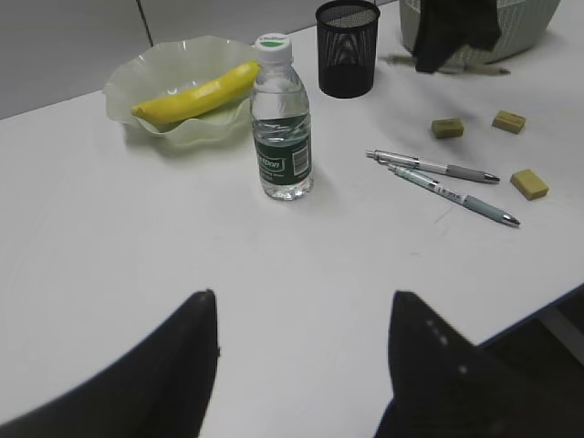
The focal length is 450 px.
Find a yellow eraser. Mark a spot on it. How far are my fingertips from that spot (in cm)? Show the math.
Where the fingertips would meet: pixel (300, 319), depth: about 12.0 cm
Yellow eraser: pixel (526, 182), depth: about 47.8 cm
Forward = object depth - fingertip depth = 47.8 - 12.0 = 35.8 cm
Right of the fingertips: about 24.5 cm
Down from the fingertips: about -5.2 cm
Distance = sqrt(forward^2 + right^2 + down^2) = sqrt(35.8^2 + 24.5^2 + (-5.2)^2) = 43.7 cm
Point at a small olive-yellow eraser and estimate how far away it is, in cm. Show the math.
Position in the image: (449, 128)
Edge pixels: (431, 130), (462, 127)
Size in pixels = sqrt((462 - 431)^2 + (130 - 127)^2) = 31 px
Actual size: about 3.6 cm
Distance = focal length * actual size / size in pixels = 450 * 3.6 / 31 = 52.3 cm
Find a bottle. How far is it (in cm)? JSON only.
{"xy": [280, 111], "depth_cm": 41.8}
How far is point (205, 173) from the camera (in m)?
0.534
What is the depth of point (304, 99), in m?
0.426
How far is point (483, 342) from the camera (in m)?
0.372
